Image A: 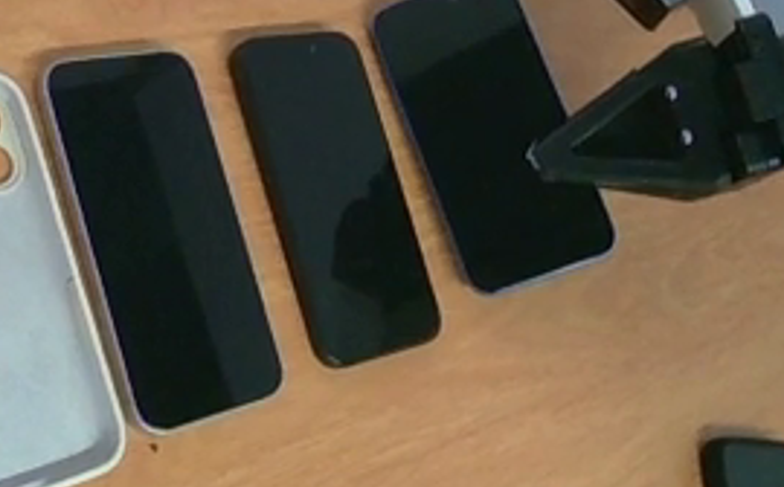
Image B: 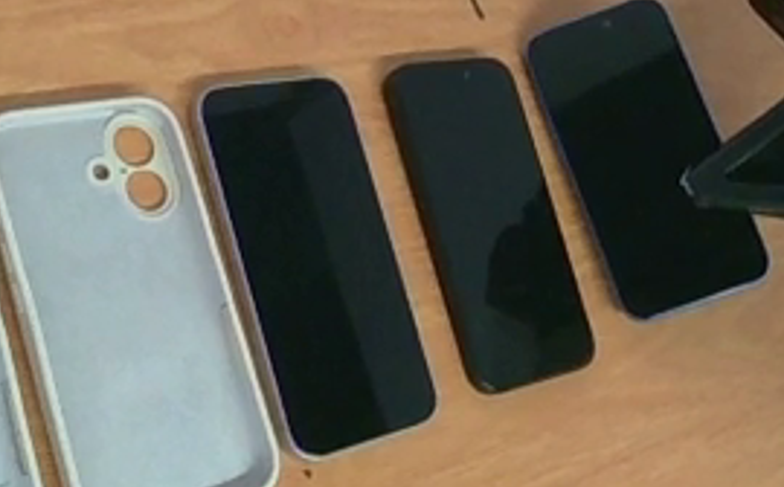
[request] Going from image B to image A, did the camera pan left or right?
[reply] Right.
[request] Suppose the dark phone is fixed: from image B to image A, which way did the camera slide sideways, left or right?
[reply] Right.
